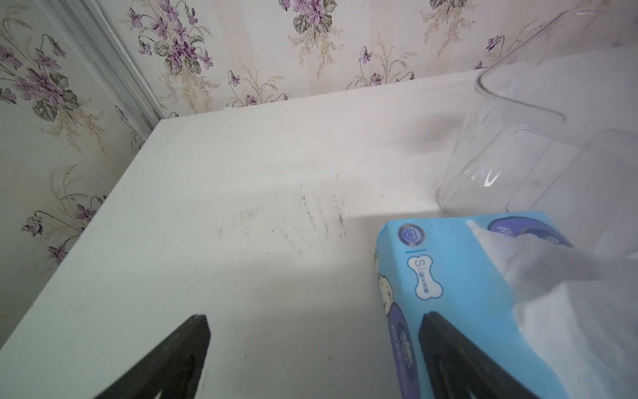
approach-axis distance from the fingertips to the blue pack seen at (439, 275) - 0.9 inches
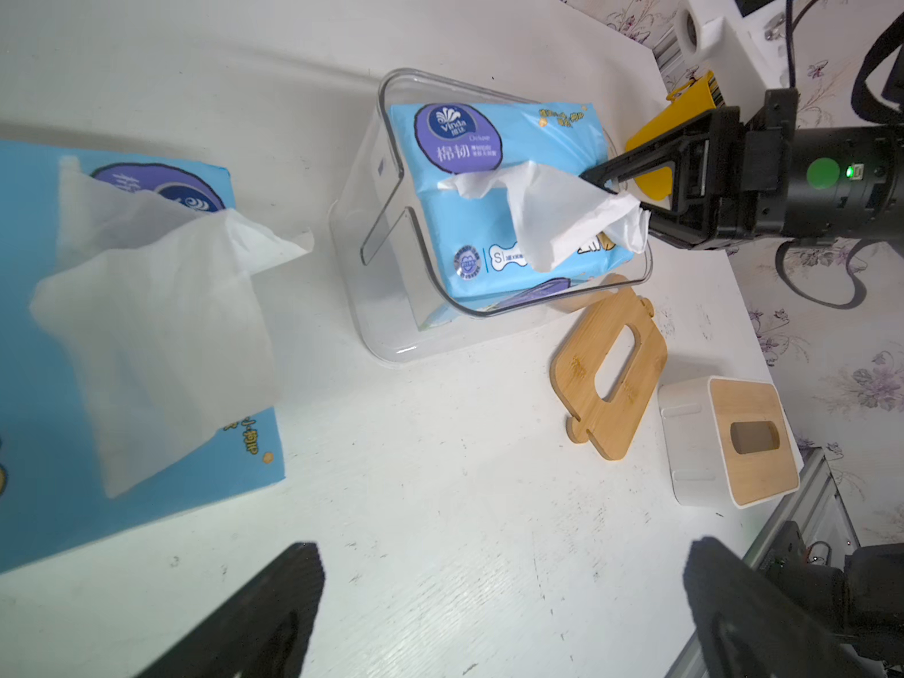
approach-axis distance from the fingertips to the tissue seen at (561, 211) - 4.9 inches
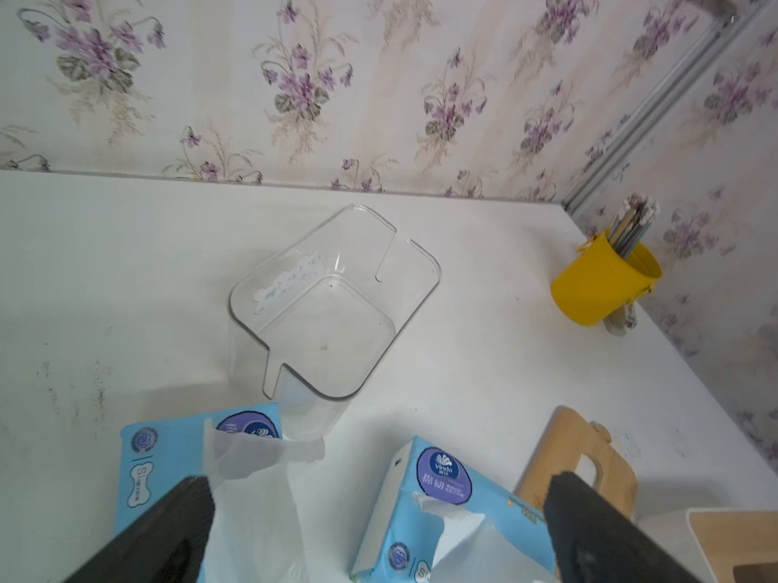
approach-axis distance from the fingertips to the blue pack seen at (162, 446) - 3.8 inches
